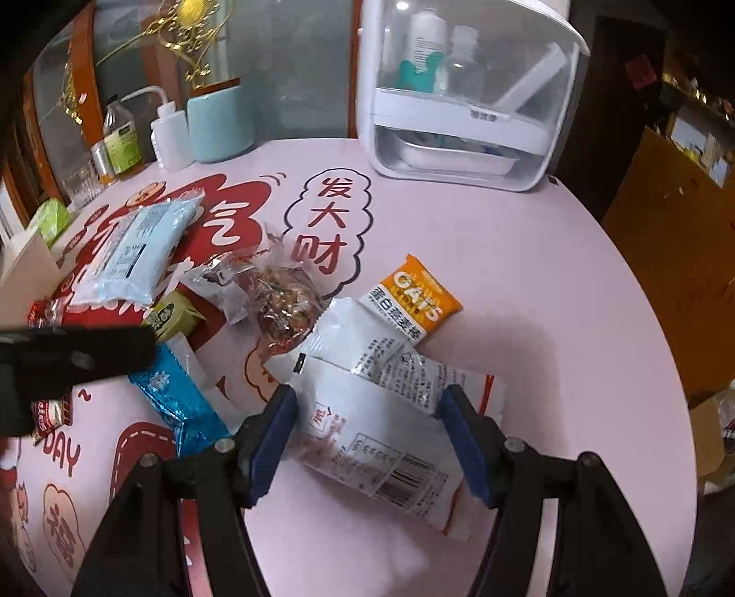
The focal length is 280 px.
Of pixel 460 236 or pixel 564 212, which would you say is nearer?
pixel 460 236

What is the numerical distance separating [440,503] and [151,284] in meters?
0.255

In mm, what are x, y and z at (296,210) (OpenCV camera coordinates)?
(-73, -108, 267)

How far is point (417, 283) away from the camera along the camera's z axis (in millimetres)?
180

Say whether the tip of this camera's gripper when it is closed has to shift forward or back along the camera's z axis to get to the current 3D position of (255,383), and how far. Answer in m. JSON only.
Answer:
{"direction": "forward", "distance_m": 0.030}

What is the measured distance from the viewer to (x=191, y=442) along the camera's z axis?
0.387 ft

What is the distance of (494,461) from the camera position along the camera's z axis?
7.0 centimetres

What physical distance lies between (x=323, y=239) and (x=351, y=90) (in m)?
0.343

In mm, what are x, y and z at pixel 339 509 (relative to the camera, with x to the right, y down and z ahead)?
(-15, 99, 120)

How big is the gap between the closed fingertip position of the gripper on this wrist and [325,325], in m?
0.040

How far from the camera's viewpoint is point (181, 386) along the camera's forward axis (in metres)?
0.133

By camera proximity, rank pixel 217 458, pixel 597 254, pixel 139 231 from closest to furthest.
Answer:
1. pixel 217 458
2. pixel 139 231
3. pixel 597 254

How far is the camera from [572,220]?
309 mm

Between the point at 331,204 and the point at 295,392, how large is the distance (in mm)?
215

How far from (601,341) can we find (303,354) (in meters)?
0.248

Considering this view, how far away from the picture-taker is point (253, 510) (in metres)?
0.114

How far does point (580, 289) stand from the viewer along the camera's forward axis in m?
0.225

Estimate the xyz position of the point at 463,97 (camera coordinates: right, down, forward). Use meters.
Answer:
(0.106, -0.243, 0.228)

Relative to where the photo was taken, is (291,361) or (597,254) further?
(597,254)

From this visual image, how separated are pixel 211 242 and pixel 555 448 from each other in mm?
330

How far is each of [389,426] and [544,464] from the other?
2.44 inches

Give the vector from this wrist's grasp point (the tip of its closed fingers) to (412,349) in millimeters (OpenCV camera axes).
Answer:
(20, -21, 3)

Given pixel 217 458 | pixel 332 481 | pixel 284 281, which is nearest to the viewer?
pixel 217 458

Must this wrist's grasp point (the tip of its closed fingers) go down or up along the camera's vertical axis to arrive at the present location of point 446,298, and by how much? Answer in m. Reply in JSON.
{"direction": "up", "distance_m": 0.048}

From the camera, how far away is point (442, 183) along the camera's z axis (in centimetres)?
31.7

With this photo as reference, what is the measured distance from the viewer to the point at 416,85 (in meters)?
0.224

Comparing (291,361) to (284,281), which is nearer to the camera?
(291,361)
